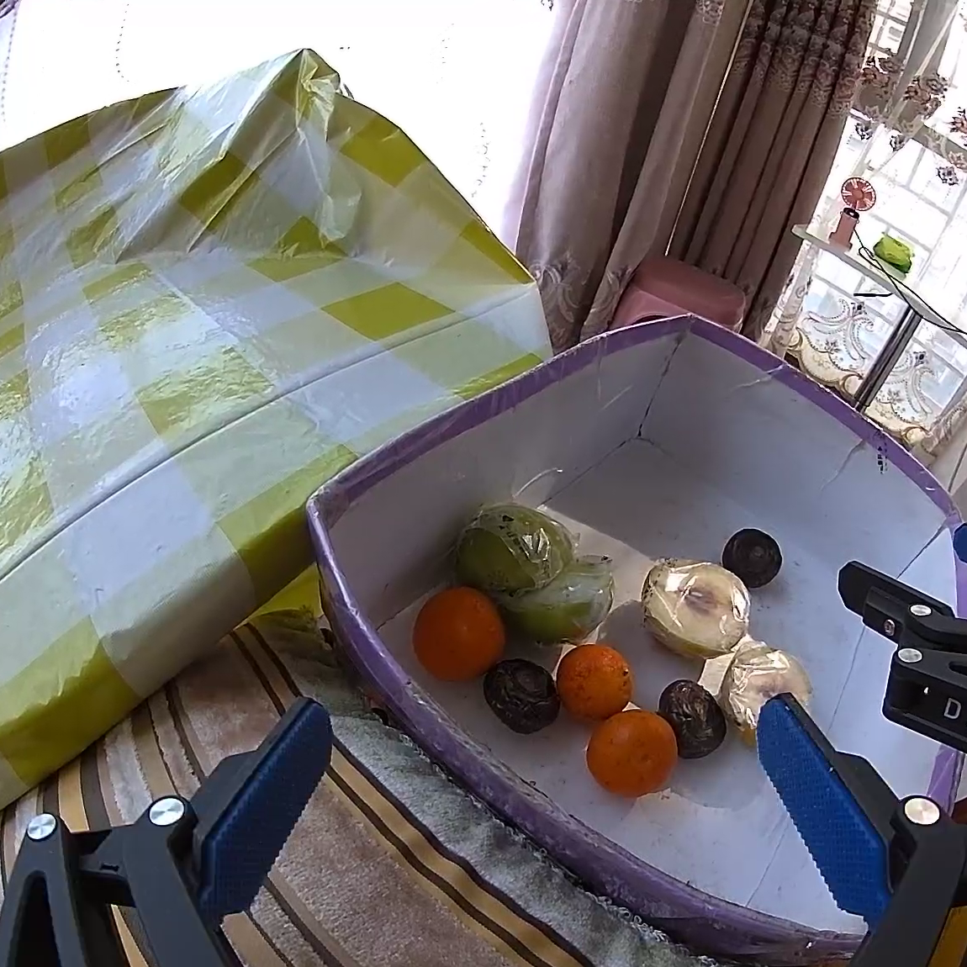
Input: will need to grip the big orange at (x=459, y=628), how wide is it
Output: Approximately 4.3cm
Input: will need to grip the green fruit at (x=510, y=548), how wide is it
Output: Approximately 5.8cm
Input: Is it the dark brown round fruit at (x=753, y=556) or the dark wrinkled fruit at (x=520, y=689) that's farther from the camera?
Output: The dark brown round fruit
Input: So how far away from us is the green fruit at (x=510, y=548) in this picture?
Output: Approximately 23.9cm
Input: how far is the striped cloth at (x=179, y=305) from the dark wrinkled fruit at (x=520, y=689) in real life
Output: Approximately 30.1cm
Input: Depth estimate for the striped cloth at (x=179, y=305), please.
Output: Approximately 23.0cm
